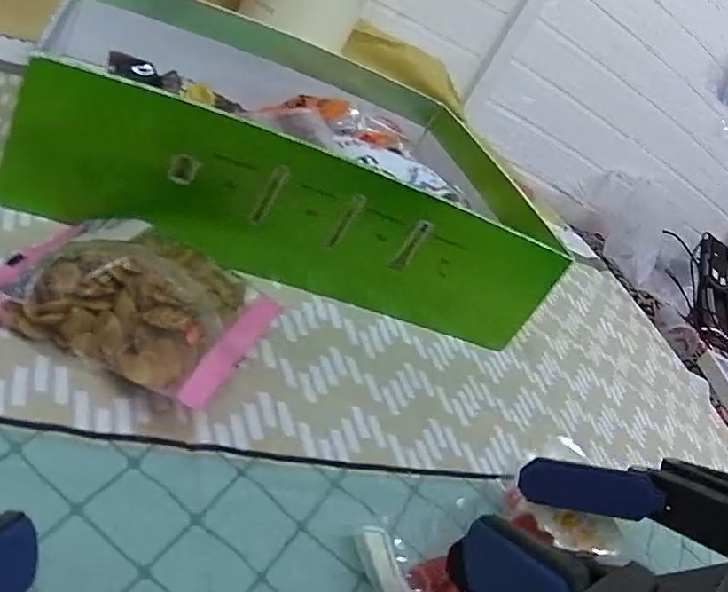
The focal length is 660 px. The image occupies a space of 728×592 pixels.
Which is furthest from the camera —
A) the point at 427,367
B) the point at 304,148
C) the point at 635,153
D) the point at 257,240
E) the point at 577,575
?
the point at 635,153

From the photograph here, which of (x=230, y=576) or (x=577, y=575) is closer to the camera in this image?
(x=577, y=575)

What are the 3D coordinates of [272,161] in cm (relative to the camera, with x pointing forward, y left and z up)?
(26.4, 3.6, 5.5)

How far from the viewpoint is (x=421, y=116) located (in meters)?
0.493

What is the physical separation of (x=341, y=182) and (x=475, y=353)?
12.9cm

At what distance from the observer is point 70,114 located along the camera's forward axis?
0.228 m

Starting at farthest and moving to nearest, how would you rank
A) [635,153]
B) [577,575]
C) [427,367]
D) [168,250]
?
1. [635,153]
2. [427,367]
3. [168,250]
4. [577,575]

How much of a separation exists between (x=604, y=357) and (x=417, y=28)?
0.577 metres

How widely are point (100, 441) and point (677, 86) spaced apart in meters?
1.174

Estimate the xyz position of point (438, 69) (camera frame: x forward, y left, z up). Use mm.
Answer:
(883, -110, 315)

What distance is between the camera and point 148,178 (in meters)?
0.254

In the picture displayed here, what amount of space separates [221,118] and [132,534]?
157 millimetres

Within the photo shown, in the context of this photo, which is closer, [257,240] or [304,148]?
[304,148]

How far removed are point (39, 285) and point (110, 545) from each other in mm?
88

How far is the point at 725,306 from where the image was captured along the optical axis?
46.78 inches

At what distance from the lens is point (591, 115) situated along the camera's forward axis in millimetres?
1044

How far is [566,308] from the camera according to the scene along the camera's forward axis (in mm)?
496

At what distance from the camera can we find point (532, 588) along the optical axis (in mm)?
112

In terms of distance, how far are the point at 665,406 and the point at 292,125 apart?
339 millimetres

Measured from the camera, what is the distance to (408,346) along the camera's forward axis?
0.322 m

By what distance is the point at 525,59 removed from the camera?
93.9 cm

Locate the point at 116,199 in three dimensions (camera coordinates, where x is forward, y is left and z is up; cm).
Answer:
(25.6, 10.0, 4.1)

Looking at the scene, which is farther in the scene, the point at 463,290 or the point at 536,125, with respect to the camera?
the point at 536,125
